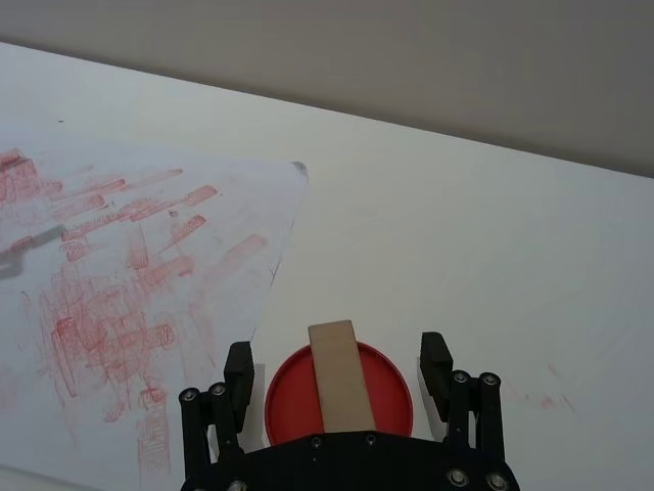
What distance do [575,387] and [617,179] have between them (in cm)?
14.9

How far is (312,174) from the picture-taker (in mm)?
274

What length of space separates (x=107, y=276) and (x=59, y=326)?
0.034m

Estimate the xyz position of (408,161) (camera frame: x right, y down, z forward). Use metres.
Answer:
(0.057, -0.058, 0.277)

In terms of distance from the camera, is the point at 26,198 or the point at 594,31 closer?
the point at 594,31

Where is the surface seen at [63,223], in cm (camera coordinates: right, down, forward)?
(-16.2, -1.4, 24.7)

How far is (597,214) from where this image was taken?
0.243 m

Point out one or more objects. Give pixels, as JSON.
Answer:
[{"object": "wooden stamp", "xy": [340, 385]}]

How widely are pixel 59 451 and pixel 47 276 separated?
0.323 feet

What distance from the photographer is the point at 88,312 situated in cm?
20.7

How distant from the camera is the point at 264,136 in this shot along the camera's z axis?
0.984 ft

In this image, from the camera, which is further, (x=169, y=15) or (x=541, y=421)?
(x=169, y=15)

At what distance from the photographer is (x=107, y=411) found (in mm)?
176

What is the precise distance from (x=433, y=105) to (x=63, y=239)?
259mm

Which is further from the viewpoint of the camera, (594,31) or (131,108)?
(131,108)

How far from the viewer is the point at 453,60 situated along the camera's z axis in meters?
0.259

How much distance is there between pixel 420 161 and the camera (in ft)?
0.906

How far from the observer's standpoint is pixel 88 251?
0.233 m
